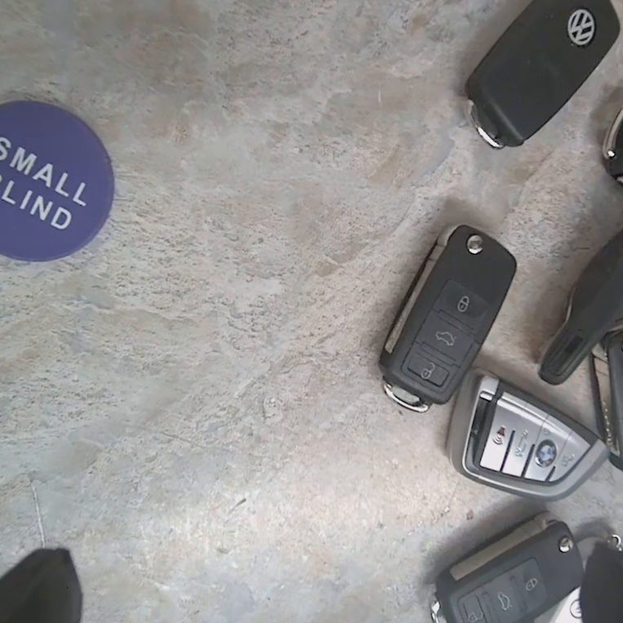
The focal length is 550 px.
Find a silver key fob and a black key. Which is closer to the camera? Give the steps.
Silver key fob: at (518, 444), depth: about 22.1 cm
Black key: at (557, 39), depth: about 20.0 cm
Comparison: 20.0 < 22.1
Closer: black key
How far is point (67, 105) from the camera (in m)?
0.174
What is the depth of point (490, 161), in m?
0.216
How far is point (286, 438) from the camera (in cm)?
20.8
